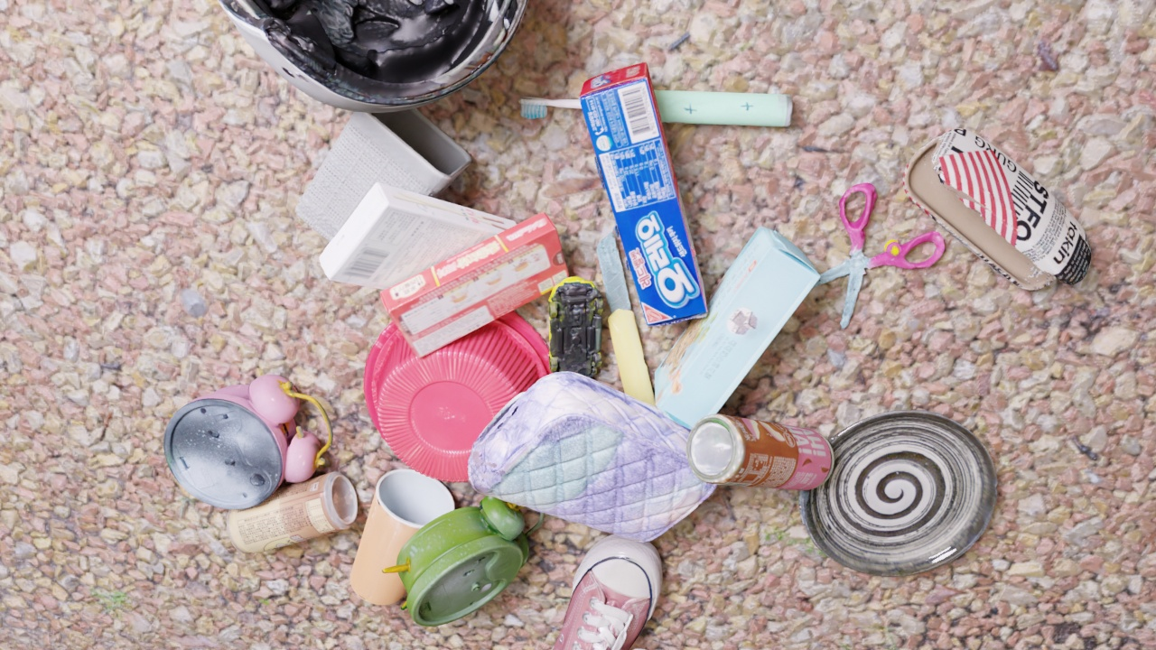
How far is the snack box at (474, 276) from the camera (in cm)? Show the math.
Edges: (398, 326), (561, 244)
True span ≈ 15.5 cm
Span in the image = sqrt((561 - 398)^2 + (326 - 244)^2) = 182 px
Focal length ≈ 830 px
Distance = focal length * true span / span in the image = 830 * 15.5 / 182 = 70.7 cm
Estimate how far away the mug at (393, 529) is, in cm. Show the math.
Edges: (429, 476), (359, 597)
True span ≈ 13.8 cm
Span in the image = sqrt((429 - 359)^2 + (597 - 476)^2) = 140 px
Distance = focal length * true span / span in the image = 830 * 13.8 / 140 = 81.8 cm
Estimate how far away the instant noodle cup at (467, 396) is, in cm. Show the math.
Edges: (363, 372), (550, 372)
True span ≈ 17.3 cm
Span in the image = 550 - 363 = 187 px
Distance = focal length * true span / span in the image = 830 * 17.3 / 187 = 76.8 cm
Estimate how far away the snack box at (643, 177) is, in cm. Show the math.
Edges: (611, 71), (677, 322)
True span ≈ 21.2 cm
Span in the image = sqrt((677 - 611)^2 + (322 - 71)^2) = 260 px
Distance = focal length * true span / span in the image = 830 * 21.2 / 260 = 67.7 cm
